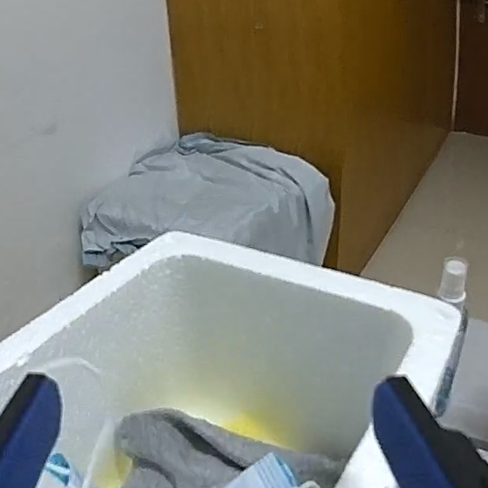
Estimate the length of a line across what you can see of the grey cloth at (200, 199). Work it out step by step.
True size ≈ 69.5 cm
Opposite edges: (90, 201), (331, 198)
Apparent size = √((331 − 90)² + (201 − 198)²) = 241 px
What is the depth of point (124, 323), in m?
0.25
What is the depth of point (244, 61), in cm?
139.4
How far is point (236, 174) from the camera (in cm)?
137.1
